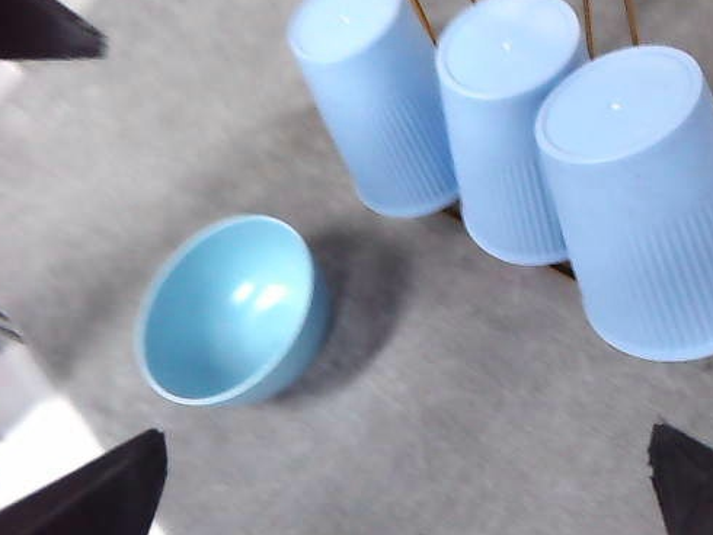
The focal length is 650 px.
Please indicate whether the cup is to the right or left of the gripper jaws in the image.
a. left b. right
b.
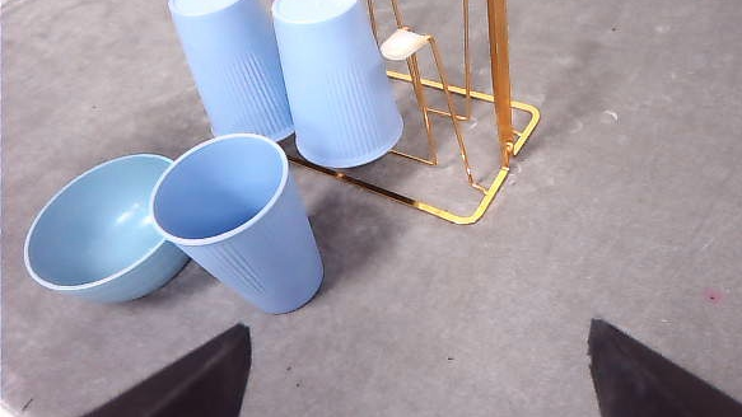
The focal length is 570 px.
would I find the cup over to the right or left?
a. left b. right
a.
